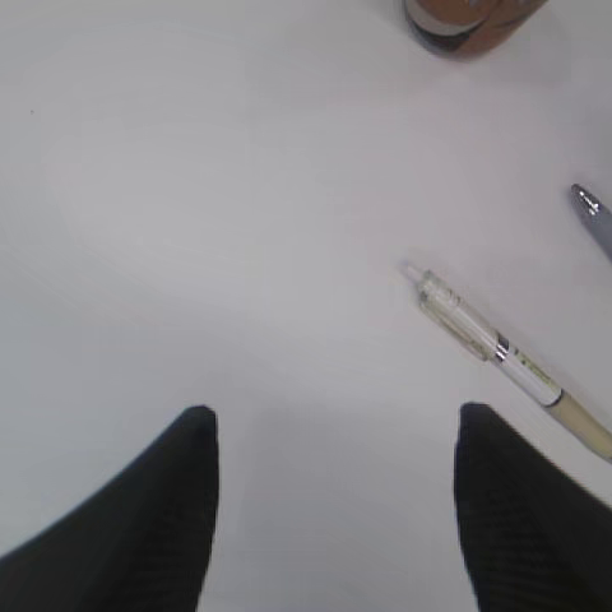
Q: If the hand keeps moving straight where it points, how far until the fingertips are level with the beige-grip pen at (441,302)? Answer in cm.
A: 16.5 centimetres
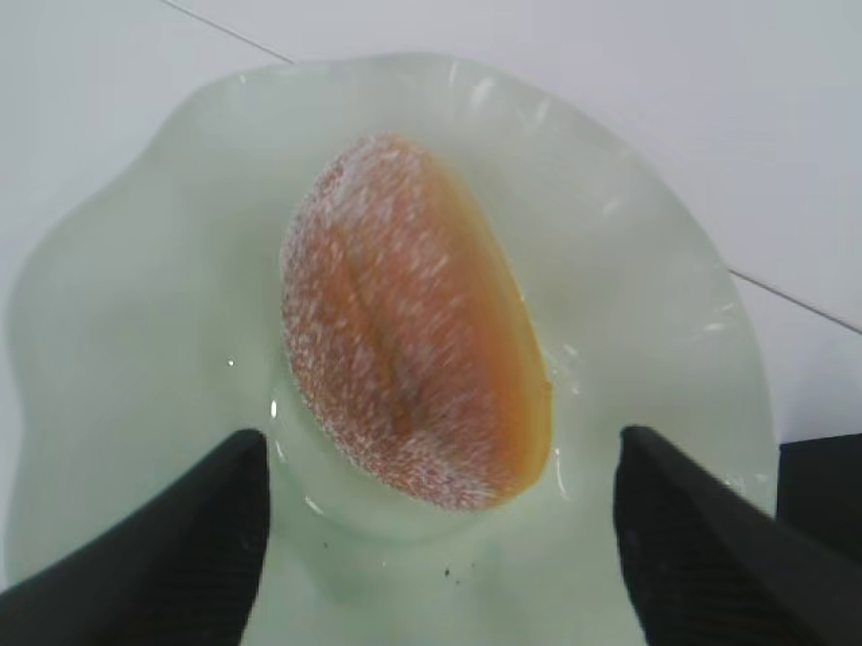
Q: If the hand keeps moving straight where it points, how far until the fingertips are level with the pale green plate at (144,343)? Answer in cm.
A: 8.5 centimetres
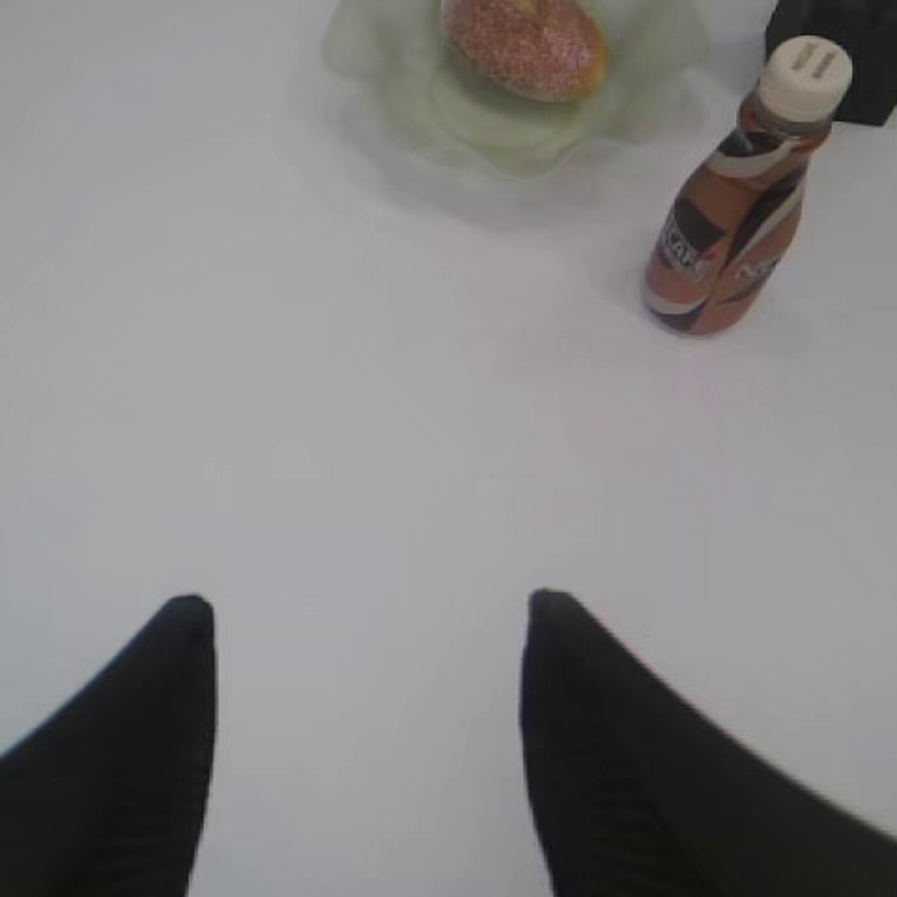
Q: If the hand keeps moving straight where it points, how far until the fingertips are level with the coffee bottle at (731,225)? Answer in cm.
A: 32.3 centimetres
